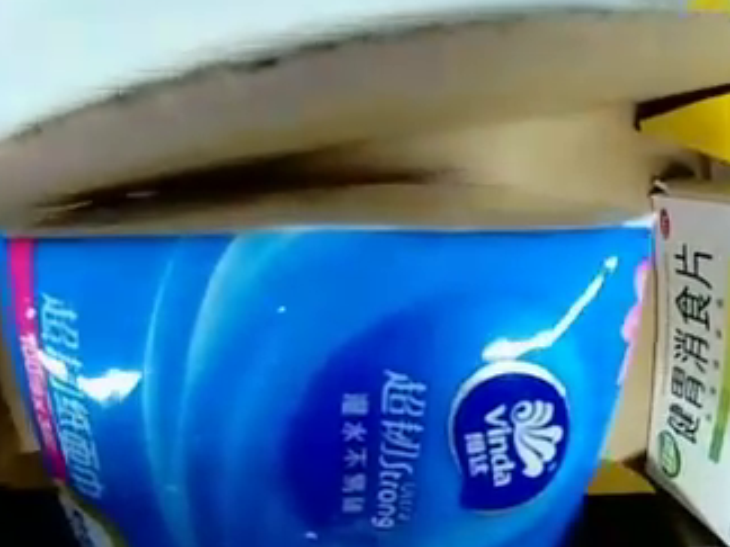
1. Is the spot at pixel column 294, row 363 out past 12 centimeters from the camera?
No
2. Can you estimate how far the spot at pixel column 699, row 192 is from the spot at pixel column 318, row 352, in cm? Just the number.
12.3
3. Please estimate how far the spot at pixel column 149, row 316 lies from the spot at pixel column 294, row 363. I need it in cm. Just the number.
1.9
4. what depth is the spot at pixel column 7, row 52 at
I need it in cm. Just the number.
10.2
5. Roughly how far is the spot at pixel column 68, row 257 from the spot at pixel column 512, row 505 in the actual scene, in cm? Just the number.
7.3
